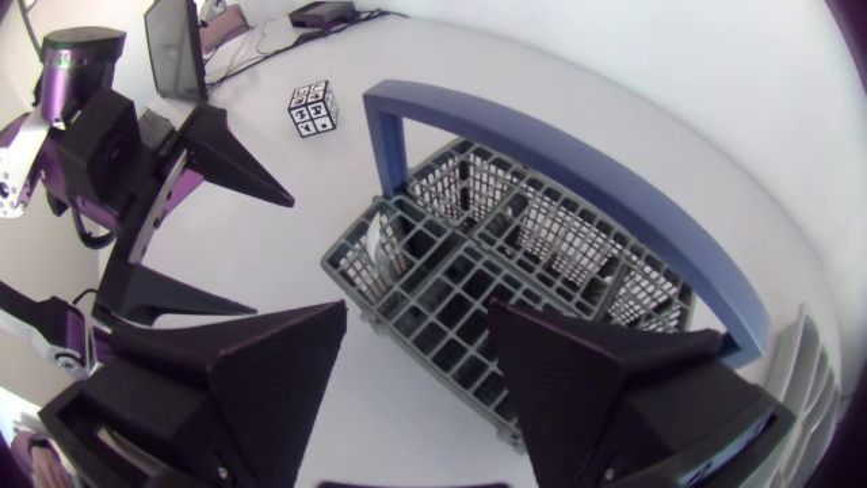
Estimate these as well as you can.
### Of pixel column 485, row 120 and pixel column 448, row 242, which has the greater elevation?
pixel column 485, row 120

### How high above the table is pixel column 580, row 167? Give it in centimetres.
21.5

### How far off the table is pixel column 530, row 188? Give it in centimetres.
11.3

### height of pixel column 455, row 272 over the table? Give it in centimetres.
11.5

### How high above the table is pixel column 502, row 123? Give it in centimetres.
21.4

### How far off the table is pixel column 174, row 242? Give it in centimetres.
0.0

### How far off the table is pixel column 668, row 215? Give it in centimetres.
21.5

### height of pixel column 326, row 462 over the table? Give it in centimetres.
0.0

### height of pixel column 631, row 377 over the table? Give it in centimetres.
23.2

